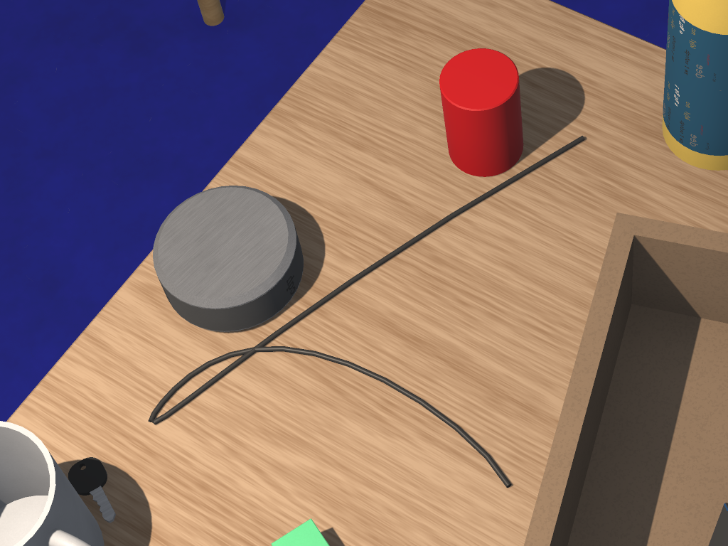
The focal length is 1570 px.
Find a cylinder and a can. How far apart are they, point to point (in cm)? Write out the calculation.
Cylinder: at (482, 111), depth ~ 89.9 cm
Can: at (228, 258), depth ~ 90.4 cm
Difference across the image ~ 16.8 cm
Depth difference = 90.4 - 89.9 = 0.5 cm
Distance = sqrt(difference across the image**2 + depth difference**2) = sqrt(16.8**2 + 0.5**2) = 16.8 cm
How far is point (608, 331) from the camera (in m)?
0.80
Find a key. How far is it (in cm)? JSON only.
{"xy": [92, 484], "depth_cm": 87.4}
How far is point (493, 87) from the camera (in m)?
0.90
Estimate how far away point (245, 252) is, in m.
0.90
